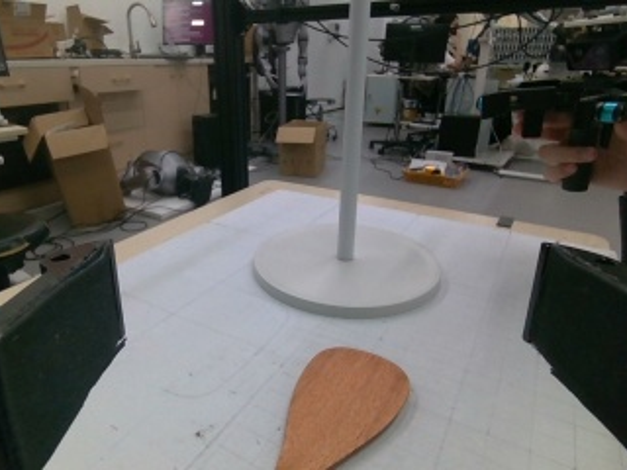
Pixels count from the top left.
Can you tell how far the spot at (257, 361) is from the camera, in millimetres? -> 339 mm
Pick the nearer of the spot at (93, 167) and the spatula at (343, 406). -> The spatula at (343, 406)
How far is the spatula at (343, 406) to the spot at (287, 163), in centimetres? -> 295.8 cm
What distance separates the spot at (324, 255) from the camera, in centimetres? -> 49.8 cm
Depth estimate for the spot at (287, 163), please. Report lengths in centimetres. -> 317.0 cm
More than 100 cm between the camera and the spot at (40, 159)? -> Yes
